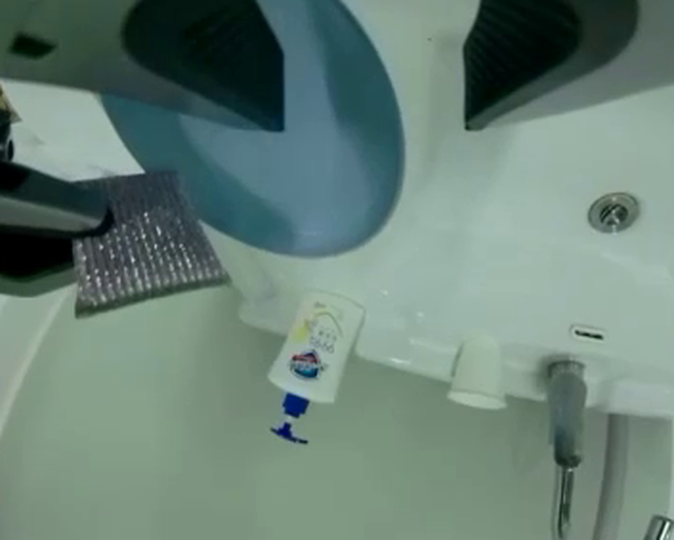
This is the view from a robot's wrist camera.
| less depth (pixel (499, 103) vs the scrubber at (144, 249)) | Pixel (499, 103). |
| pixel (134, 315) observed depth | 700 millimeters. |
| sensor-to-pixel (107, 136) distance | 428 millimeters. |
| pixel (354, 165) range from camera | 186 millimeters. |
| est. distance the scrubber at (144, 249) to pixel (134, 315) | 708 millimeters. |
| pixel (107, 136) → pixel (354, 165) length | 521 millimeters. |
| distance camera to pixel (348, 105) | 157 millimeters. |
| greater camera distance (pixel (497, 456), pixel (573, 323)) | Pixel (497, 456). |
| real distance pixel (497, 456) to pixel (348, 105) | 586 millimeters. |
